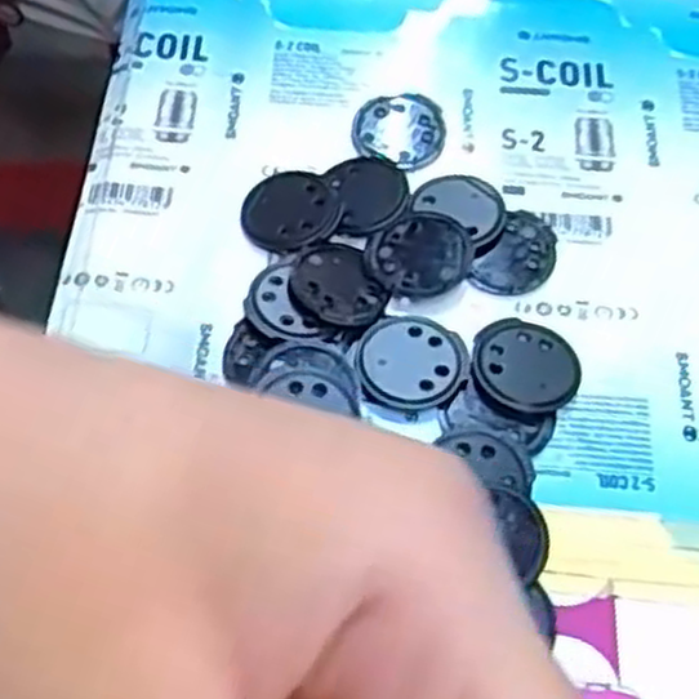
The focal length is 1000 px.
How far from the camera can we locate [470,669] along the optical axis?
92 millimetres

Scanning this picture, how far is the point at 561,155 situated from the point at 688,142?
43 mm

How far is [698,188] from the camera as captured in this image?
32.1 cm

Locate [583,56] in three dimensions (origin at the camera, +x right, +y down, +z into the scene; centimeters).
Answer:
(8.0, -10.0, 34.7)

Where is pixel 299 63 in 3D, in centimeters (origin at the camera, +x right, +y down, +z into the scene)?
(-1.7, -9.6, 33.9)

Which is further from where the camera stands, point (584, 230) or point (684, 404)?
point (584, 230)

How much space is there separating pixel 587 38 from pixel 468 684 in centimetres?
30.3

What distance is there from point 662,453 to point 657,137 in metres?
0.114

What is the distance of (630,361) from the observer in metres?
0.287

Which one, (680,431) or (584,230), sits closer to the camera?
(680,431)

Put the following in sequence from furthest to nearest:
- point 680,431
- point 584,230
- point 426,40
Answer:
point 426,40
point 584,230
point 680,431

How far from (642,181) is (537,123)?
0.039 m

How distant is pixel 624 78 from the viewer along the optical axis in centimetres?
34.2

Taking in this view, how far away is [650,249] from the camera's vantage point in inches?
12.13

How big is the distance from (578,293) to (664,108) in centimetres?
8.3

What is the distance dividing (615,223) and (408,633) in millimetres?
243

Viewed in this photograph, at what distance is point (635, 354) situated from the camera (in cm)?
28.9

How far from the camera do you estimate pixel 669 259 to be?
0.306 m

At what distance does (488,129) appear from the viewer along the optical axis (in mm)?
329

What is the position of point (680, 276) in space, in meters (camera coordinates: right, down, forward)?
(0.098, -0.022, 0.301)

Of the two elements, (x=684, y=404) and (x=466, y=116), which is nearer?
(x=684, y=404)

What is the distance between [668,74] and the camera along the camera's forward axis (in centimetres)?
34.3

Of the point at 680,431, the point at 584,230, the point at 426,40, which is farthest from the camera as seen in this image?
the point at 426,40
